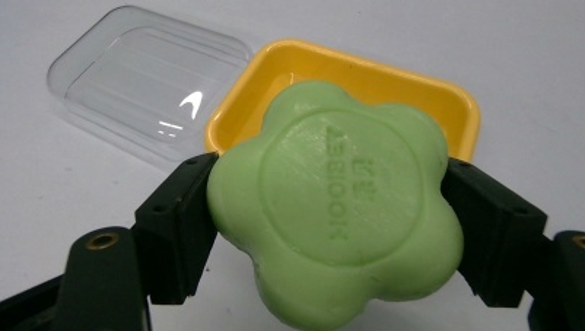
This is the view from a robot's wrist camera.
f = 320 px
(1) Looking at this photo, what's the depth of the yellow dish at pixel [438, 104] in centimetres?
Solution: 17.3 cm
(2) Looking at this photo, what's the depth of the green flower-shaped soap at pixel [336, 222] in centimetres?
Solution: 6.6 cm
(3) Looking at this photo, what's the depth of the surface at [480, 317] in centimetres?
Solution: 14.9 cm
